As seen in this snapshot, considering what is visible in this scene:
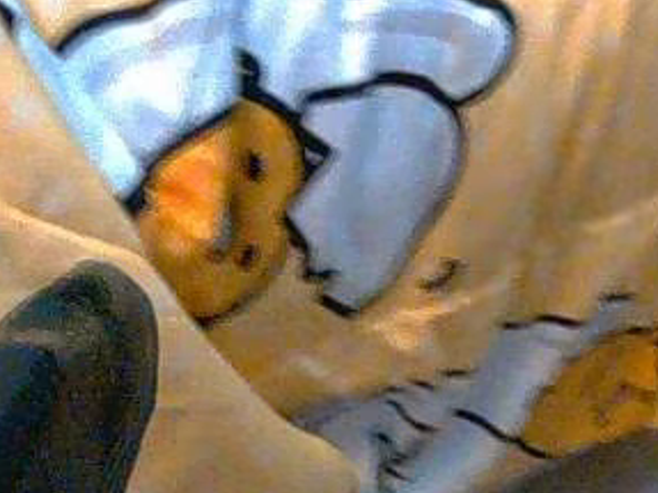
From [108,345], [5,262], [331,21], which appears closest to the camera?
[108,345]

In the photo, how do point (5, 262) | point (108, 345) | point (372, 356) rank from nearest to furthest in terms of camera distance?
point (108, 345), point (5, 262), point (372, 356)

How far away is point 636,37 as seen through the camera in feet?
1.354

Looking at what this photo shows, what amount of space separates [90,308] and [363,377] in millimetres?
354

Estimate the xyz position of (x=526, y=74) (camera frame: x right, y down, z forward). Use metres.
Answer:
(0.083, -0.072, 0.388)

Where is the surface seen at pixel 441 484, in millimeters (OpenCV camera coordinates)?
(66, 141, 551)

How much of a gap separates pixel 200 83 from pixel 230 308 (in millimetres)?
90

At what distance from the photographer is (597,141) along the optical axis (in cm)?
43.3

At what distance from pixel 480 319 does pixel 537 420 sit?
0.143 metres

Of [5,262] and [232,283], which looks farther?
[232,283]

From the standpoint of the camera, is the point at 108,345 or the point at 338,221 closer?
the point at 108,345

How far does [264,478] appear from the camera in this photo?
38.1cm

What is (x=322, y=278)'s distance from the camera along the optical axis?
0.385m

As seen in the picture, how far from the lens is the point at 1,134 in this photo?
260mm

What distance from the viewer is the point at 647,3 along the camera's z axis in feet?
1.345

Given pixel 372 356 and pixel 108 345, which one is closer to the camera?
pixel 108 345

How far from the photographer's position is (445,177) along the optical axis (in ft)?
1.280

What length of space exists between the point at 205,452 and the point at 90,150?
12.0 centimetres

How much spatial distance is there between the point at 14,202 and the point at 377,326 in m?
0.198

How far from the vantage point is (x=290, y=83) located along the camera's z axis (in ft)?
1.115

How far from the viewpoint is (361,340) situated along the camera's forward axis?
1.382 feet

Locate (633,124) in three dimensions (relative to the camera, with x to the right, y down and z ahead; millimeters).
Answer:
(146, -58, 442)

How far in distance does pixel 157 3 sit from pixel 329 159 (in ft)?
0.285
